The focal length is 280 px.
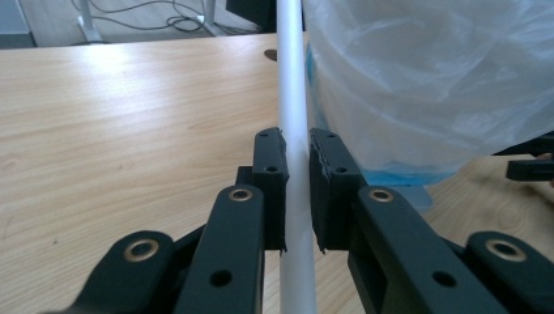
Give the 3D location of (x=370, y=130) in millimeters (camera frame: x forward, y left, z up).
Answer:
(220, -73, 21)

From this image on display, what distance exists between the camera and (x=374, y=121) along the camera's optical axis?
0.21 m

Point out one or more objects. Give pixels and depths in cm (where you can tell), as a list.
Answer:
- white rod (292, 118): 10.3 cm
- clear plastic liner (430, 72)

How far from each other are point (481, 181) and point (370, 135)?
26.2cm

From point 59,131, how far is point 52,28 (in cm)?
170.5

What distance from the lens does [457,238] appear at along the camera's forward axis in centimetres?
29.8

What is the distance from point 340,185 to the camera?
0.258 feet

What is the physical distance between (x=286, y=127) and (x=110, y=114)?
0.28 m

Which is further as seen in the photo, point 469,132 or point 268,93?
point 268,93

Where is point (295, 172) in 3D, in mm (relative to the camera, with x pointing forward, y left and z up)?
(99, -7, -5)

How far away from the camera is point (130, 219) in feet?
0.75

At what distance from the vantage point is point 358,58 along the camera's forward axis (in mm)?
198

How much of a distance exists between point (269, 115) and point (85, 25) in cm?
166.7

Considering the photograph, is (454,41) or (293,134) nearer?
(293,134)

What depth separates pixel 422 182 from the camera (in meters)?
0.29

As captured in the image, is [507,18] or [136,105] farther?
[136,105]

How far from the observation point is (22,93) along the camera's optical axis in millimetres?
299

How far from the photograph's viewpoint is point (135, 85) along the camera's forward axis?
1.156 ft
